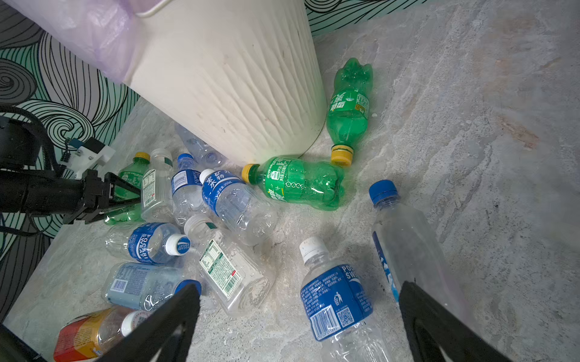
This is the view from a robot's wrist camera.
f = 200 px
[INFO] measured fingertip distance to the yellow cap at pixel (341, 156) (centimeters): 20.9
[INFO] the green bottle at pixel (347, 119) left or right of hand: right
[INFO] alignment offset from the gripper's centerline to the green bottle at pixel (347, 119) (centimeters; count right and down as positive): +7.3, -2.7
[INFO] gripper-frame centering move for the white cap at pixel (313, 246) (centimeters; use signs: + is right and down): +2.0, +8.4
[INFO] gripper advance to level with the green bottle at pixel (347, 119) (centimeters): 22.7
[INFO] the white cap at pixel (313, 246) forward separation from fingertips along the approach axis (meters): 0.114
